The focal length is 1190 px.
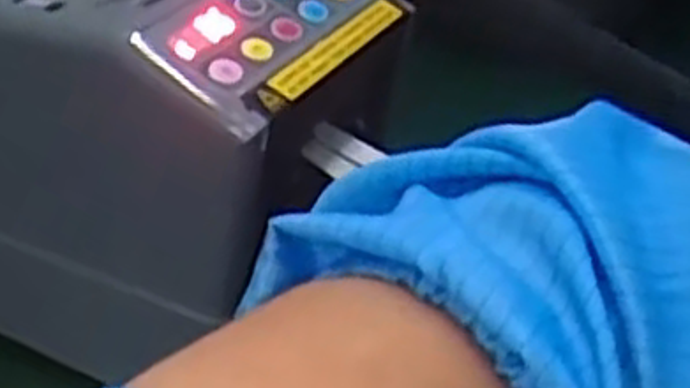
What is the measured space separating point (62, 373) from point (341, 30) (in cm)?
15.0

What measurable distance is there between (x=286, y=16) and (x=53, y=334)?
0.438 ft

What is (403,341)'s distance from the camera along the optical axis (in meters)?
0.228

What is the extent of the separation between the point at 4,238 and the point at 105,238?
1.76 inches

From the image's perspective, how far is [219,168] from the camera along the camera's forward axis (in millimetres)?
334

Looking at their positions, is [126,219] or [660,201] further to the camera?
[126,219]

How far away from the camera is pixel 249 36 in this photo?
35.1 cm

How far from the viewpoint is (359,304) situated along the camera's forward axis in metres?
0.241

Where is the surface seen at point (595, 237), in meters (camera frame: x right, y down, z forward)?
(0.049, 0.008, 0.243)

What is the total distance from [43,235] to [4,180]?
0.022 metres

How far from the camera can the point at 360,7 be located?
1.258 feet

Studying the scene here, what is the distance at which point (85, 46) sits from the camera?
1.111 feet

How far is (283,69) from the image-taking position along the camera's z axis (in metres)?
0.350

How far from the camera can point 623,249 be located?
9.54 inches

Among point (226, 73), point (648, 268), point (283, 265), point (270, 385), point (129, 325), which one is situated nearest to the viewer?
point (270, 385)

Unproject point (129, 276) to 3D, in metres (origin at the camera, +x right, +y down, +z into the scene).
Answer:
(-0.067, 0.026, 0.368)

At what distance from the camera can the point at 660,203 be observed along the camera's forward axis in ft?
0.834

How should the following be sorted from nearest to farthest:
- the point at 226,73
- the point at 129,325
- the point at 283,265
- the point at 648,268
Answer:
the point at 648,268
the point at 283,265
the point at 226,73
the point at 129,325

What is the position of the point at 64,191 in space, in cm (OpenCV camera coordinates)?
(-8.8, -0.1, 36.8)

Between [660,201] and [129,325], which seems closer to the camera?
[660,201]

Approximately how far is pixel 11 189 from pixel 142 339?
6.5 centimetres

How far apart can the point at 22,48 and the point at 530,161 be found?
16.9cm

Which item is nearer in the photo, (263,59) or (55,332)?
(263,59)
